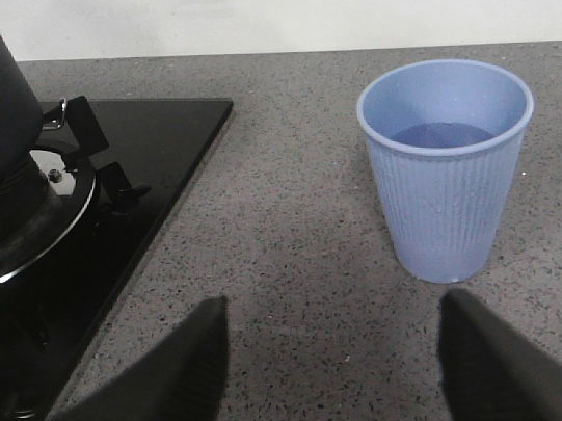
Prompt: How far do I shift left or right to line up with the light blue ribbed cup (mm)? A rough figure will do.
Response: Right 50 mm

